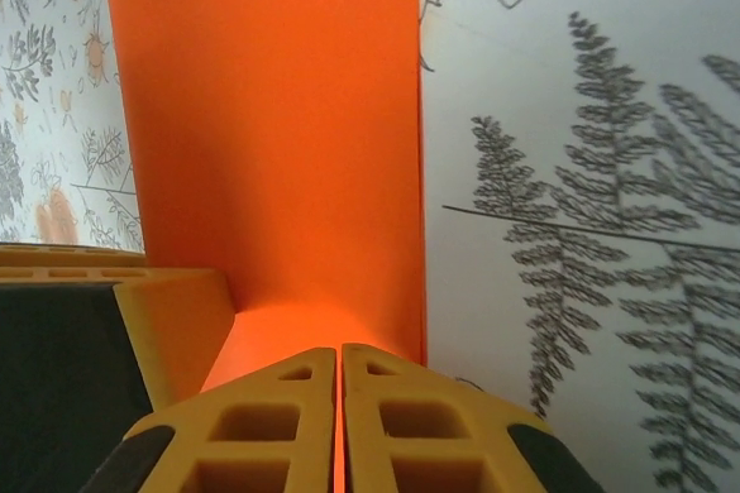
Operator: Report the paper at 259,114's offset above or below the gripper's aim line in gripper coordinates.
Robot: 0.036 m up
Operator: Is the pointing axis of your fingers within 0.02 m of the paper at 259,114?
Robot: no
